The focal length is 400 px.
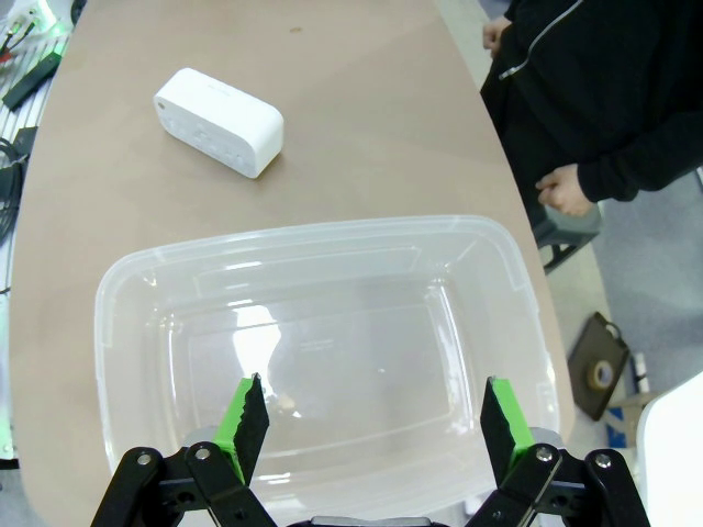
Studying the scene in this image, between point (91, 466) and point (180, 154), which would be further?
point (180, 154)

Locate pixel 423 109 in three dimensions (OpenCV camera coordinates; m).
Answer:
(0.090, -0.206, 0.473)

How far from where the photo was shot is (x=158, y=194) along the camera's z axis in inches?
14.89

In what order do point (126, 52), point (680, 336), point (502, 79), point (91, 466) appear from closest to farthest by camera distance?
point (91, 466) < point (126, 52) < point (502, 79) < point (680, 336)

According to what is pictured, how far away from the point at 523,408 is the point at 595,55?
19.74 inches

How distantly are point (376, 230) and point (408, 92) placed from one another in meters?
0.271

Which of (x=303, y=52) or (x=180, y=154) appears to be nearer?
(x=180, y=154)

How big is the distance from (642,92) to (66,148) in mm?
771

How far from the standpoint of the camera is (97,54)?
1.392ft

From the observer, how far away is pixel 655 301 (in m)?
1.602

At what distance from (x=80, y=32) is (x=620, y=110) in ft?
2.737

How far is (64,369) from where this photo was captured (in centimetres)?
30.6

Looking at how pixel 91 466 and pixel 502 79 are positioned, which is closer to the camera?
pixel 91 466

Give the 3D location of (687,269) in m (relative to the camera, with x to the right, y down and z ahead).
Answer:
(1.927, -0.011, 1.724)

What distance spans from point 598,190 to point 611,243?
1373 mm

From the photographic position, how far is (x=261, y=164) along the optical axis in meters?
0.377

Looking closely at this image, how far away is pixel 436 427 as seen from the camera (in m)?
0.354

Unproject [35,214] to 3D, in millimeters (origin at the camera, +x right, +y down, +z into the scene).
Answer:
(-355, -64, 344)

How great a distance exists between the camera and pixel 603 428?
1.310 meters

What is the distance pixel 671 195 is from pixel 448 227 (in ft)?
8.112

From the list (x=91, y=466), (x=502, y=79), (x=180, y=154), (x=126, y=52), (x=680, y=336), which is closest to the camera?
(x=91, y=466)

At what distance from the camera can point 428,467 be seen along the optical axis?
1.124 feet

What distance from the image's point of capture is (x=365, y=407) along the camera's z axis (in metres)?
0.349
